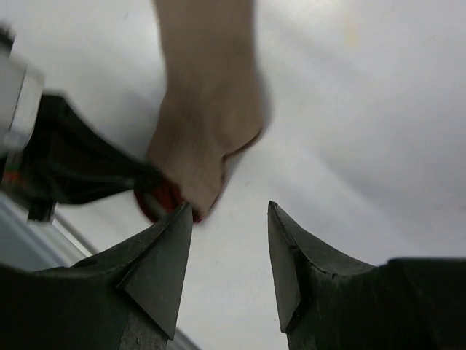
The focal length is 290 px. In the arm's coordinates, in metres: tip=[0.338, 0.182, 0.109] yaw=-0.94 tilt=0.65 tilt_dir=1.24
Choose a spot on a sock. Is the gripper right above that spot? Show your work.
Sock: at (207, 138)
Where the gripper would land: (280, 158)
Error right in the image ≈ -0.063 m
Error up in the image ≈ 0.011 m
Image right, in the arm's axes = (cos(yaw), sin(yaw)) = (cos(-0.94), sin(-0.94)) = (0.590, -0.808)
Image up, in the arm's axes = (-sin(yaw), cos(yaw)) = (0.808, 0.590)
Move = error right × image right + error up × image up = -0.063 × (0.590, -0.808) + 0.011 × (0.808, 0.590) = (-0.028, 0.057) m
Goal = tip + move = (0.338, 0.182) + (-0.028, 0.057) = (0.310, 0.239) m
Distance to move = √((-0.028)² + 0.057²) = 0.064 m
Lined up (within 0.02 m)? 0.064 ≥ 0.02, so no
